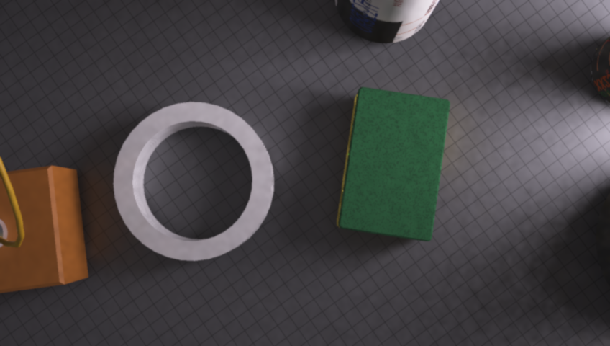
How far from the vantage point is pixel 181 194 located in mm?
401

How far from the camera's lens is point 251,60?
0.41 meters

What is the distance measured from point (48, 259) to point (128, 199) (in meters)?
0.06

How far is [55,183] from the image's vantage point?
0.36 meters

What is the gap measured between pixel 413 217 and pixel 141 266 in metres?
0.18

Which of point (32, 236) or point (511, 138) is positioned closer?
point (32, 236)

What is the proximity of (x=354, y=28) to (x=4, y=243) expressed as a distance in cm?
25.0

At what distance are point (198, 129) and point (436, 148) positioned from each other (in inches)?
6.22

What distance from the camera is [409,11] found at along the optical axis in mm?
337

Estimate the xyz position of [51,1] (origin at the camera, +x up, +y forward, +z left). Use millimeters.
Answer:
(117, 410, 174)

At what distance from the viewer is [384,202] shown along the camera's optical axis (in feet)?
1.21

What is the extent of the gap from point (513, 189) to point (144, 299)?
257mm

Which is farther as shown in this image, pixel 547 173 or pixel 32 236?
pixel 547 173

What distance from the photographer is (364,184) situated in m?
0.37

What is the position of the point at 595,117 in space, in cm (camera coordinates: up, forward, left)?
(3.7, 40.1, -19.6)

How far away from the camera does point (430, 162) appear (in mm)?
369

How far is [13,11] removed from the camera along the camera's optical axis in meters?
0.41

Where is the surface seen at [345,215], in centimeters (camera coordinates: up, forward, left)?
(-2.6, 36.8, -2.5)

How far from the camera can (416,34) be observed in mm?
406

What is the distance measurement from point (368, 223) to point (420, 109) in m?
0.08
